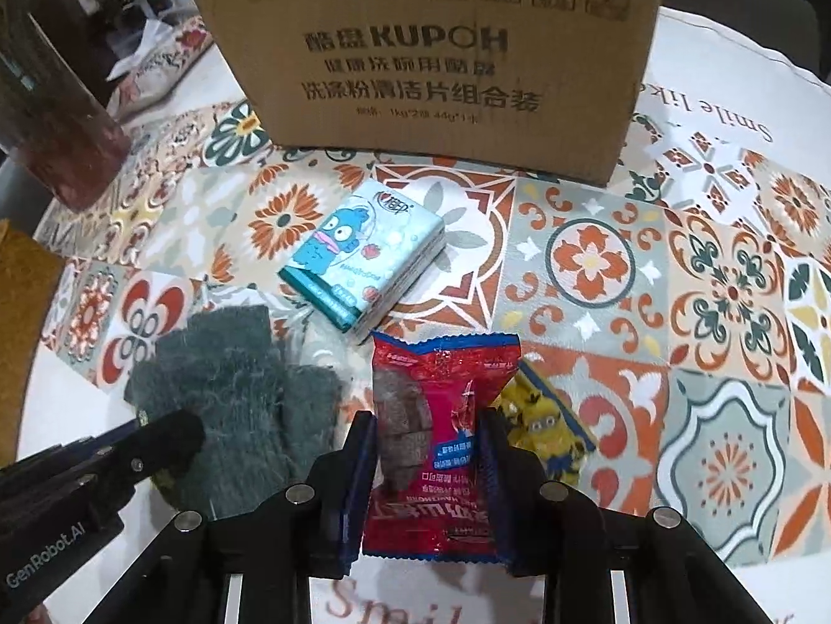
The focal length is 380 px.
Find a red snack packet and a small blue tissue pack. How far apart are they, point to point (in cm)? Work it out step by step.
Red snack packet: at (440, 440), depth ≈ 10.5 cm
Small blue tissue pack: at (366, 260), depth ≈ 17.3 cm
Offset across the image ≈ 6.9 cm
Depth offset = 17.3 - 10.5 = 6.8 cm
Straight-line distance = √(offset across the image² + depth offset²) = √(6.9² + 6.8²) = 9.7 cm
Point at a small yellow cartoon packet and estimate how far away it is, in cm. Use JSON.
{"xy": [549, 428], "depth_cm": 13.5}
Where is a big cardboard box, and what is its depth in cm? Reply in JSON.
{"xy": [437, 49], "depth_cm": 14.5}
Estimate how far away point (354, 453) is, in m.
0.095
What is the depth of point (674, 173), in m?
0.199
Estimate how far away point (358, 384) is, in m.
0.182
